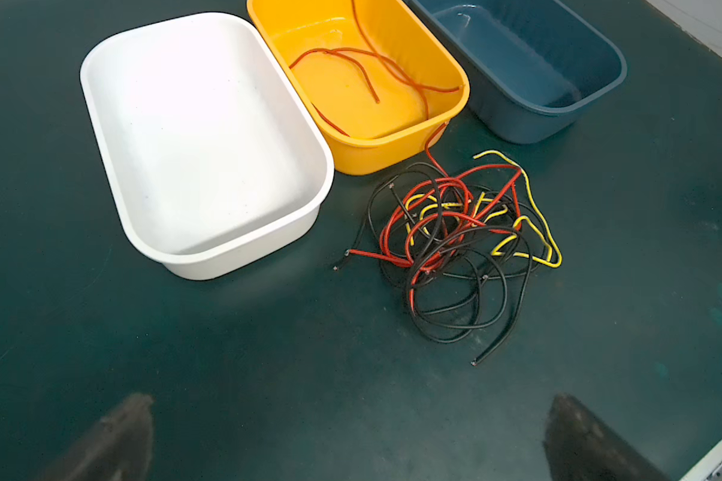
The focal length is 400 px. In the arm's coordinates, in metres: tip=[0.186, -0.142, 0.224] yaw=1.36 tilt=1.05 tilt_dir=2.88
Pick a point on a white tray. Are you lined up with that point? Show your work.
White tray: at (215, 151)
Where the gripper would land if lowered straight down: (313, 459)
Error right in the picture ≈ -0.106 m
Error up in the picture ≈ 0.244 m
Picture right, in the arm's axes = (cos(yaw), sin(yaw)) = (cos(1.36), sin(1.36)) = (0.209, 0.978)
Picture up, in the arm's axes = (-sin(yaw), cos(yaw)) = (-0.978, 0.209)
Move = error right × picture right + error up × picture up = -0.106 × (0.209, 0.978) + 0.244 × (-0.978, 0.209) = (-0.261, -0.053) m
Target = tip + move = (0.186, -0.142) + (-0.261, -0.053) = (-0.075, -0.195) m
Distance to move = √((-0.261)² + (-0.053)²) = 0.266 m
Lined up (within 0.02 m)? 0.266 ≥ 0.02, so no
